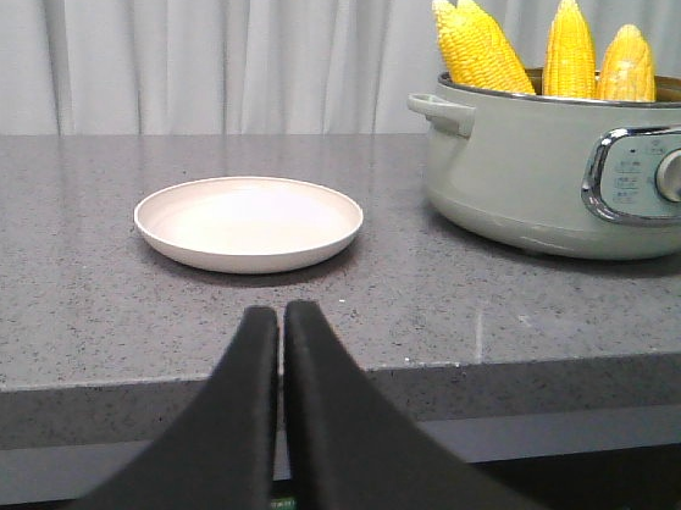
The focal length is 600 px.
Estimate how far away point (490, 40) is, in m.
0.546
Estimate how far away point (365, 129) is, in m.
0.987
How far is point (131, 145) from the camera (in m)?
0.872
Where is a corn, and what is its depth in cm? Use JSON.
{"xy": [627, 64], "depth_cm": 57.7}
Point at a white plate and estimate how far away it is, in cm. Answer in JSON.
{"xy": [230, 223], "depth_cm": 55.4}
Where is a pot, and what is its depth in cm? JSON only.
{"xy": [552, 175], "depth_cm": 46.5}
